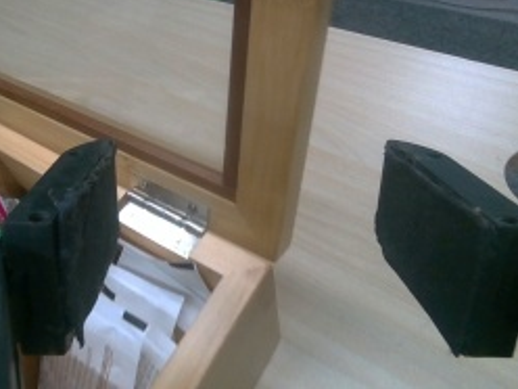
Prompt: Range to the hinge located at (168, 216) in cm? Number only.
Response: 17.5

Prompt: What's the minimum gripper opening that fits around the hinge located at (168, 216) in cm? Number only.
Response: 2.0

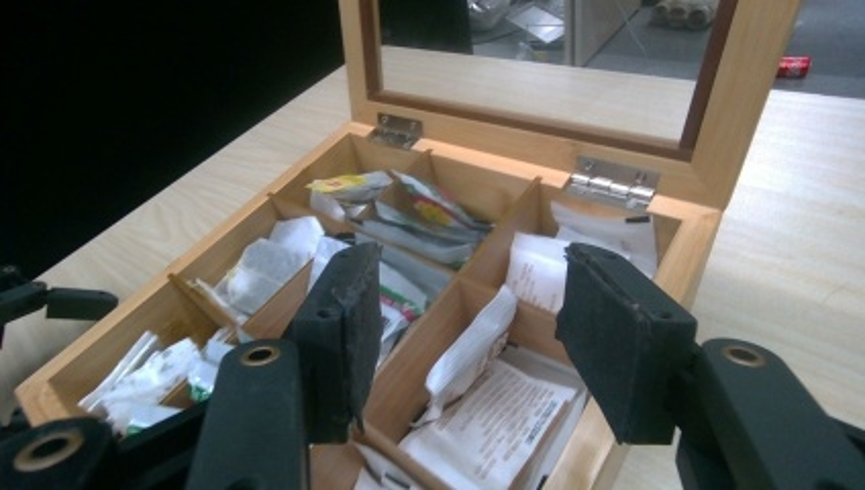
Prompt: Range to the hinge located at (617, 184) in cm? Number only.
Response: 20.5

